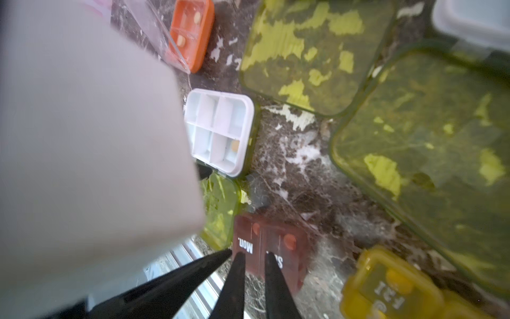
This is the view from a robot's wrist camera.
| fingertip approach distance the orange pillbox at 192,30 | 163 mm |
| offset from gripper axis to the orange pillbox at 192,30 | 66 mm left; 118 mm up |
